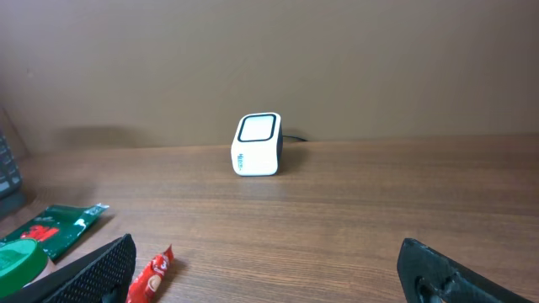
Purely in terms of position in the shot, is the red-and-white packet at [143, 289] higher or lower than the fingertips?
lower
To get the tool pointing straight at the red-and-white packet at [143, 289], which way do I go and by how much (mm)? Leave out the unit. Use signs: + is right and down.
(-137, 191)
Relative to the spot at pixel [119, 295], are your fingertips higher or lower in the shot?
higher
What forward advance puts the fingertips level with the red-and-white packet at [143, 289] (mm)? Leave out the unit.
135
